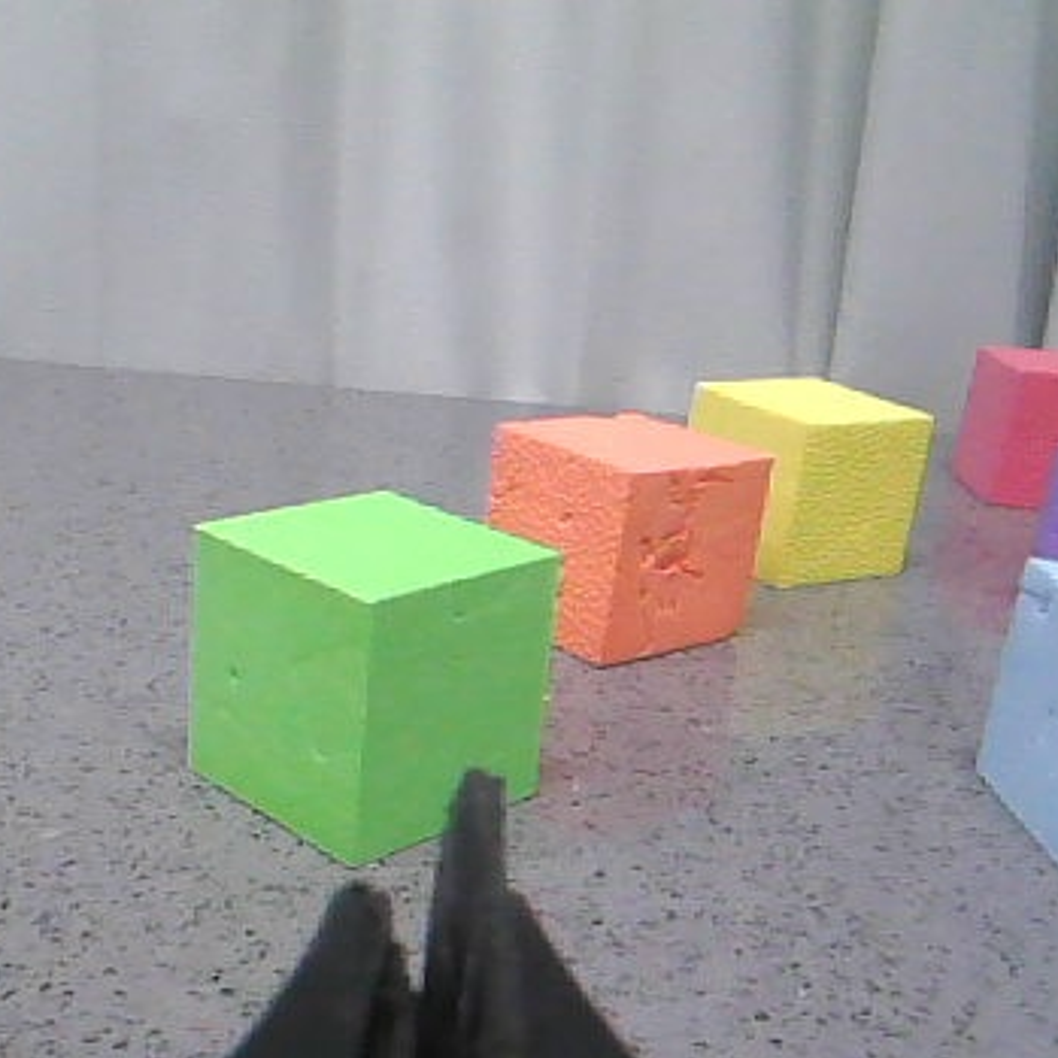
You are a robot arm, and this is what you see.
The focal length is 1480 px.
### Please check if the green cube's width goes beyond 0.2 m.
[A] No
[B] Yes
A

